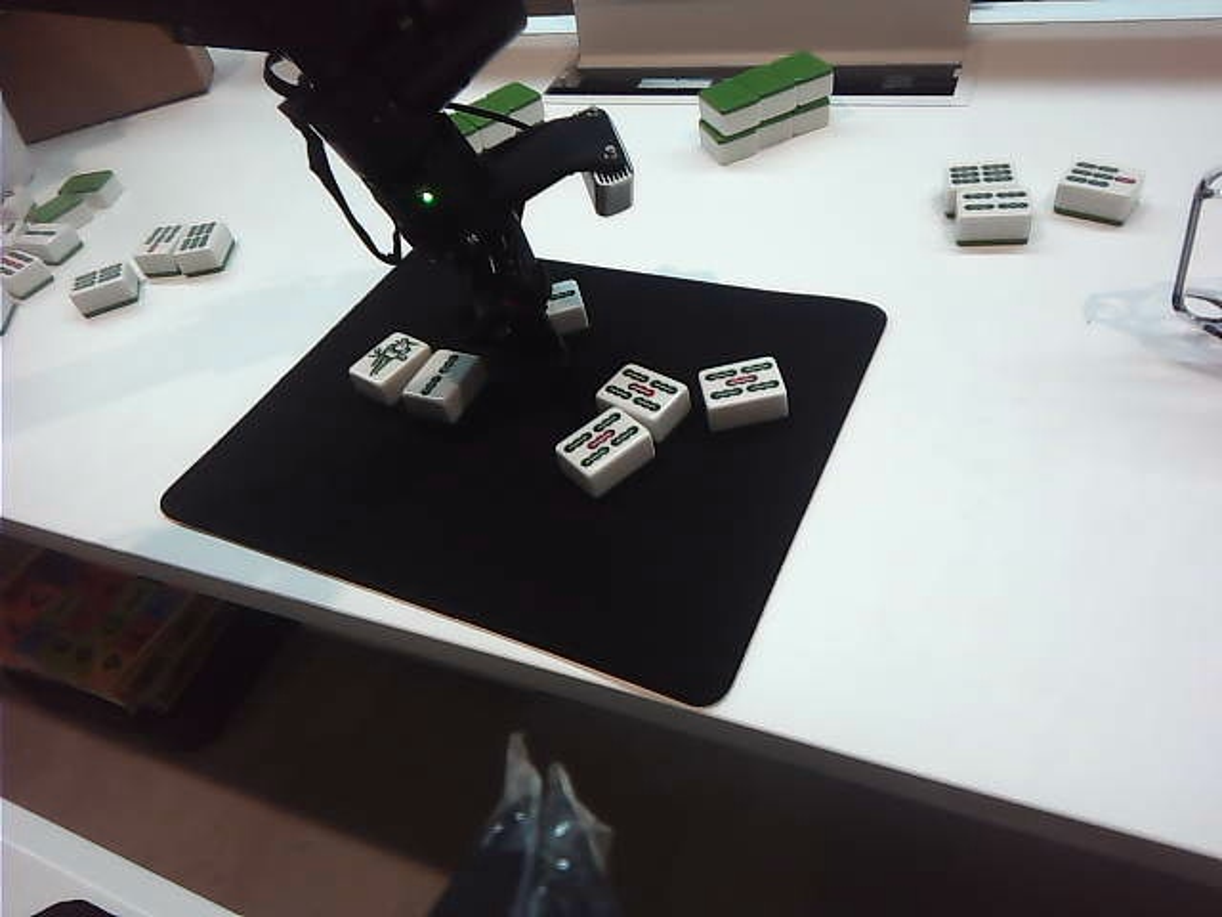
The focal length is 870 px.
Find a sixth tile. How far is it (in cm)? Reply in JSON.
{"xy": [568, 308], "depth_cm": 55.3}
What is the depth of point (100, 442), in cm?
57.8
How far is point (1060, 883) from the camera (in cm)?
103.0
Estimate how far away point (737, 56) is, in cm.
82.7
